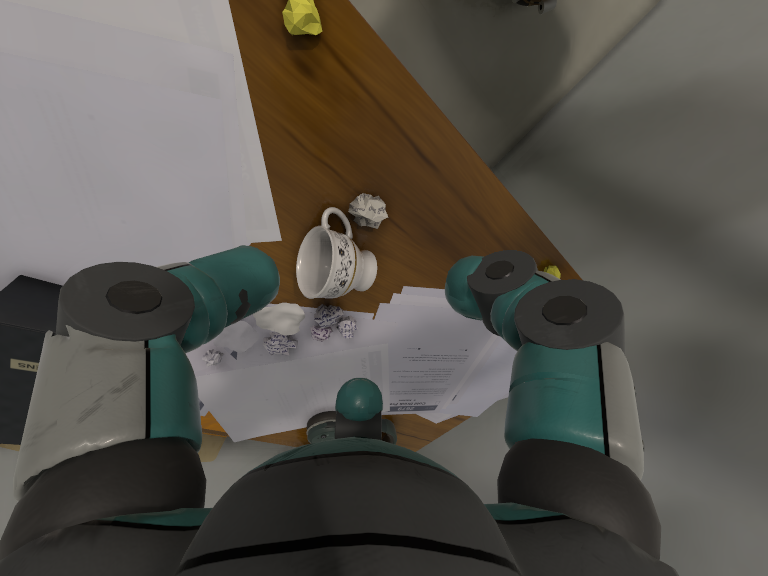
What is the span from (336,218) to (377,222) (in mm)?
45

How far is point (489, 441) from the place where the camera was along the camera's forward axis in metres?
0.704

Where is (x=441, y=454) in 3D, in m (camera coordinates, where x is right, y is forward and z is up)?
(0.147, 0.778, -0.427)

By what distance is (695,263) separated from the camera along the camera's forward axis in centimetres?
56.8

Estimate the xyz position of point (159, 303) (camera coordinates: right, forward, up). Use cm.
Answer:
(-5.0, 6.8, -0.3)

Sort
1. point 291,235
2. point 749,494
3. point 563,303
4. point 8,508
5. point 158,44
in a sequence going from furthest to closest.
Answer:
point 749,494 > point 8,508 > point 291,235 > point 158,44 > point 563,303

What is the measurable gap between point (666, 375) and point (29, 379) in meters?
0.879

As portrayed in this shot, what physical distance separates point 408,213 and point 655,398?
21.96 inches

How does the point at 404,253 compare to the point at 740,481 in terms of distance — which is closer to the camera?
the point at 404,253

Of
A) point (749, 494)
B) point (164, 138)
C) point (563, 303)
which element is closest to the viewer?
point (563, 303)

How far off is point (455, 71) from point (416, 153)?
820mm

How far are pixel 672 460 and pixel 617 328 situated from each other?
0.642m

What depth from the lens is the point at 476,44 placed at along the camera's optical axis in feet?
2.868

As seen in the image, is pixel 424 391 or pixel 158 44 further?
pixel 424 391

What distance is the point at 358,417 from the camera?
0.451 ft

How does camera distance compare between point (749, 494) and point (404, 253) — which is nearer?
point (404, 253)

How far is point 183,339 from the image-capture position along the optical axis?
2.97 inches

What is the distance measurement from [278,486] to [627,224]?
0.881m

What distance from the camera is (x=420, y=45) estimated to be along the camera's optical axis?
0.851 meters

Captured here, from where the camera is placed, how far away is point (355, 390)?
141mm

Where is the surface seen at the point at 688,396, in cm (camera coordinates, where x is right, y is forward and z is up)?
(50.2, 50.0, -17.9)

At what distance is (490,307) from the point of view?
0.310 ft

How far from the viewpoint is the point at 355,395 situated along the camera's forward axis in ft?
0.458
